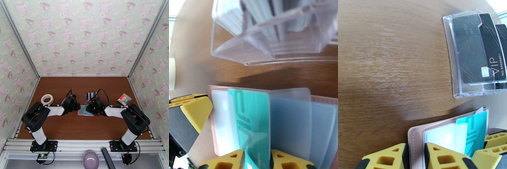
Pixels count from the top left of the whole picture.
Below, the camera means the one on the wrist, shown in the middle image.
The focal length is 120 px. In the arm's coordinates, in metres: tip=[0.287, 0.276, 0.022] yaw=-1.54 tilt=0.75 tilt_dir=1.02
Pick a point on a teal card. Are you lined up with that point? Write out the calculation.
Teal card: at (249, 116)
Spot straight below the gripper: (263, 150)
Offset right in the picture ≈ -0.005 m
Offset up in the picture ≈ 0.032 m
Picture right, in the arm's axes = (cos(yaw), sin(yaw)) = (cos(-1.54), sin(-1.54)) = (0.031, -1.000)
Picture up, in the arm's axes = (-sin(yaw), cos(yaw)) = (1.000, 0.031)
Move = offset right · picture right + offset up · picture up = -0.005 · (0.031, -1.000) + 0.032 · (1.000, 0.031) = (0.032, 0.006) m
Goal = tip + move = (0.287, 0.276) + (0.032, 0.006) = (0.319, 0.282) m
Length of the move = √(0.032² + 0.006²) = 0.033 m
Lined up (within 0.02 m)? 0.033 ≥ 0.02, so no
